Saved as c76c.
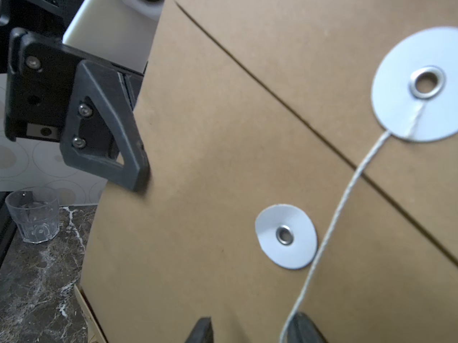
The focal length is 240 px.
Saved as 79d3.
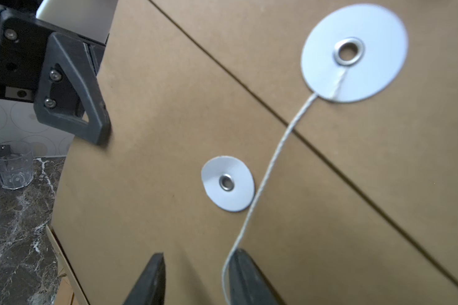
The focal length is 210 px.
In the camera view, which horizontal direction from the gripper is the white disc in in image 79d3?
right
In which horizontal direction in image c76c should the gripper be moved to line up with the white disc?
right
